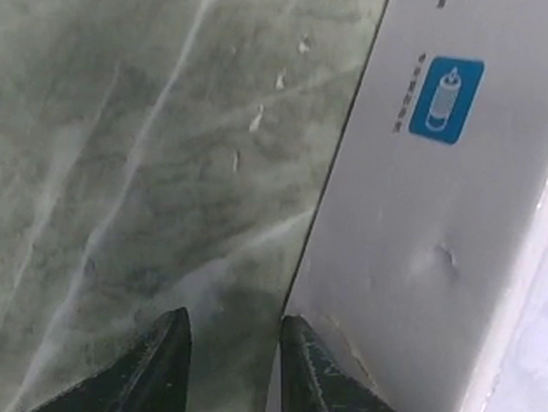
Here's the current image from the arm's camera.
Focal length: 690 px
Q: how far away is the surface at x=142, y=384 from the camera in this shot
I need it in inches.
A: 3.9 in
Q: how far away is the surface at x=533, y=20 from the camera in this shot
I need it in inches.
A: 4.8 in
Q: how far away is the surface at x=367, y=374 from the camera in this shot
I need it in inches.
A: 5.5 in
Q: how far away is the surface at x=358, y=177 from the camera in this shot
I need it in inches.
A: 6.0 in
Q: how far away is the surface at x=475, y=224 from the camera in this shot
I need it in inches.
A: 4.9 in
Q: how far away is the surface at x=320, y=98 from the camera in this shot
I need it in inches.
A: 6.1 in
